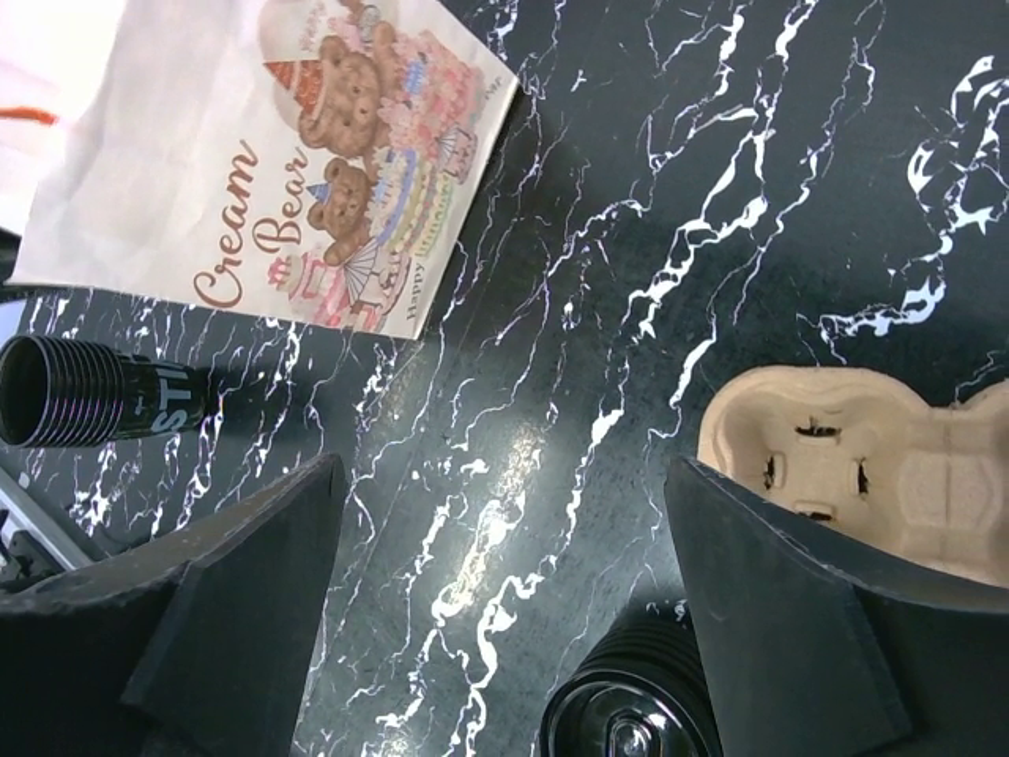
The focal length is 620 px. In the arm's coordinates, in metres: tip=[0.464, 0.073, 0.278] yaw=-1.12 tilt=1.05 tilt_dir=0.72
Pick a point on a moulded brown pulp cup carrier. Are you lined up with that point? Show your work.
Moulded brown pulp cup carrier: at (839, 445)
Going straight down, the gripper lands at: (685, 460)
Offset right in the picture ≈ 0.085 m
Offset up in the picture ≈ 0.008 m
Picture right, in the arm's axes = (cos(yaw), sin(yaw)) = (cos(-1.12), sin(-1.12)) = (0.436, -0.900)
Picture up, in the arm's axes = (-sin(yaw), cos(yaw)) = (0.900, 0.436)
Move = offset right * picture right + offset up * picture up = 0.085 * (0.436, -0.900) + 0.008 * (0.900, 0.436) = (0.044, -0.073) m
New position = tip + move = (0.464, 0.073) + (0.044, -0.073) = (0.508, 0.000) m
Distance to move = sqrt(0.044^2 + (-0.073)^2) = 0.085 m
Lined up (within 0.02 m)? 0.085 >= 0.02, so no
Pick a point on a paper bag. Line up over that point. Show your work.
Paper bag: at (275, 158)
Going straight down, the gripper lands at: (685, 460)
Offset right in the picture ≈ -0.174 m
Offset up in the picture ≈ 0.157 m
Picture right, in the arm's axes = (cos(yaw), sin(yaw)) = (cos(-1.12), sin(-1.12)) = (0.436, -0.900)
Picture up, in the arm's axes = (-sin(yaw), cos(yaw)) = (0.900, 0.436)
Move = offset right * picture right + offset up * picture up = -0.174 * (0.436, -0.900) + 0.157 * (0.900, 0.436) = (0.065, 0.225) m
New position = tip + move = (0.464, 0.073) + (0.065, 0.225) = (0.529, 0.298) m
Distance to move = sqrt(0.065^2 + 0.225^2) = 0.234 m
Lined up before the move (within 0.02 m)? 0.234 >= 0.02, so no
